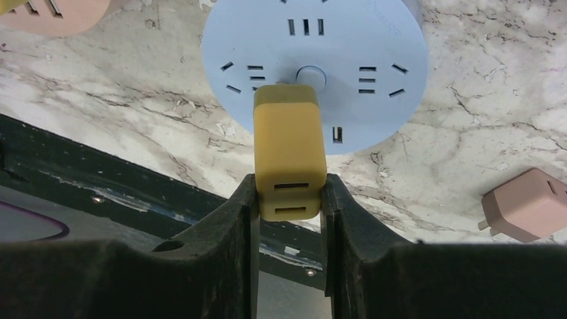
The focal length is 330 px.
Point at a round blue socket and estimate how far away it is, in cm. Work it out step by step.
Pixel: (312, 49)
Opposite edges: (202, 55), (428, 55)
Size in the image = 428 - 202 = 226 px
Actual size ≈ 10.3 cm
Distance from the camera = focal length × actual size / size in the image = 330 × 10.3 / 226 = 15.0 cm
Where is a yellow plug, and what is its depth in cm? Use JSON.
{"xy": [288, 148], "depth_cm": 12.0}
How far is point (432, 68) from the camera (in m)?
0.177
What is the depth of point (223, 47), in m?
0.152
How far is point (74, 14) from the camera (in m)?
0.150
